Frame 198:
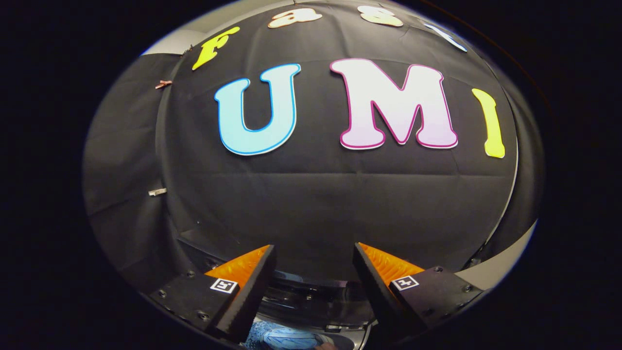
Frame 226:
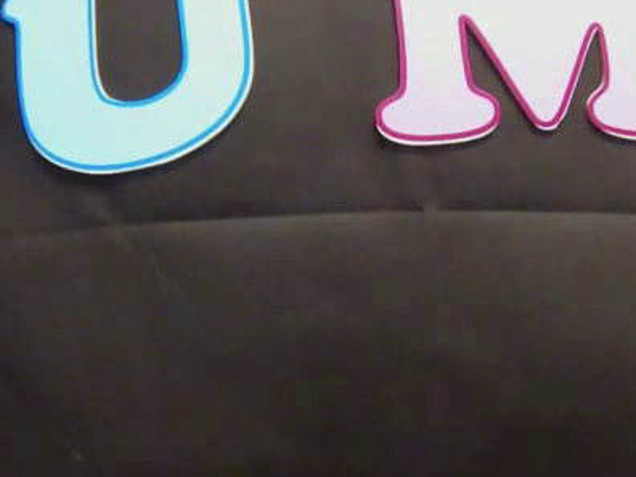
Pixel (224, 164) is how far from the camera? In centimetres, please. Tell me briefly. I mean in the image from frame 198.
It's 47.9 cm away.
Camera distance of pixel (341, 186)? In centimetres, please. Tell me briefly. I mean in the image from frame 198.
41.8 cm, roughly.
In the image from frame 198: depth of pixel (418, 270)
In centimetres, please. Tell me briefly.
7.9 cm or so.
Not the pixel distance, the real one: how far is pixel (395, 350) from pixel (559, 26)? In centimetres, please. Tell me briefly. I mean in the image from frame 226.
Somewhere around 41.0 cm.
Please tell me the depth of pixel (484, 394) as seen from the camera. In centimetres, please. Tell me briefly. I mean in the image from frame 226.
It's roughly 50.9 cm from the lens.
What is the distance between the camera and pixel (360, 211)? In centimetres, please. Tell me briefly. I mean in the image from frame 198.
Looks like 42.5 cm.
